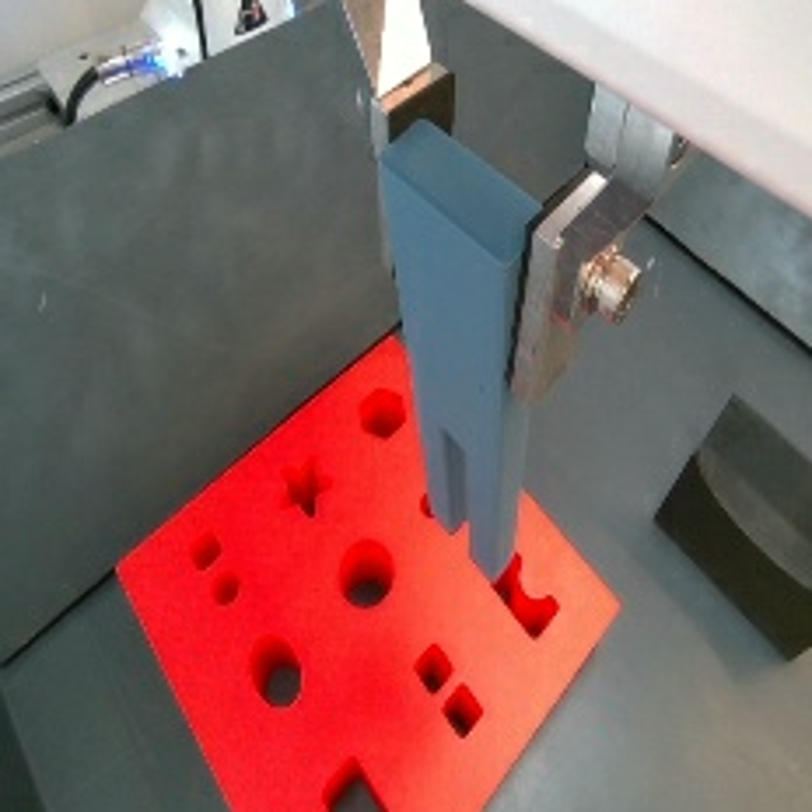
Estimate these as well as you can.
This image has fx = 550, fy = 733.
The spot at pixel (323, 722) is 49mm above the table.
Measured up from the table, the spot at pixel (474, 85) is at 92mm.
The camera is 383mm above the table.
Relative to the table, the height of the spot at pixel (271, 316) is 50mm.
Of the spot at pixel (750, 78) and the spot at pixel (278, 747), the spot at pixel (278, 747) is lower.
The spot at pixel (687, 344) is 0mm above the table.
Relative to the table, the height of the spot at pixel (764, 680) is 0mm.
